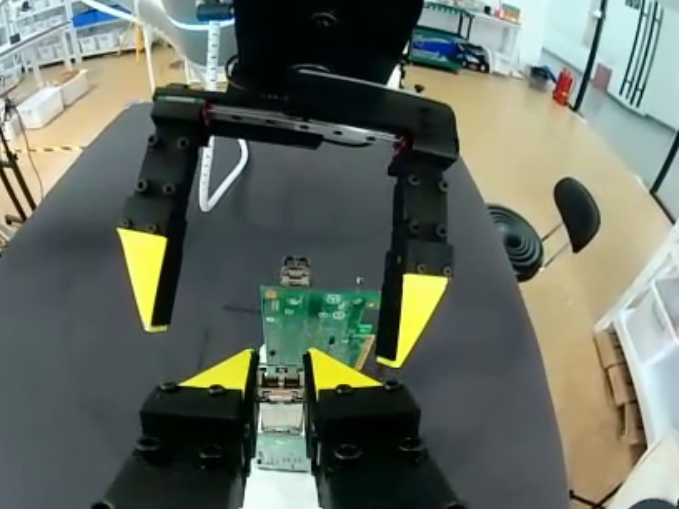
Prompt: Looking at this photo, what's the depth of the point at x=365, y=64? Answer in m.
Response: Approximately 0.13 metres

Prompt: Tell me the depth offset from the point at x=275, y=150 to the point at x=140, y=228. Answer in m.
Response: Approximately -0.42 metres

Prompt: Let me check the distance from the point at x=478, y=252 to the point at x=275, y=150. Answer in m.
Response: Approximately 0.34 metres

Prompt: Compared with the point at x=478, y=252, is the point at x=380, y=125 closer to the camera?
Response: Yes

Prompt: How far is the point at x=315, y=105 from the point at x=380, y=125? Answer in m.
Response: Approximately 0.03 metres

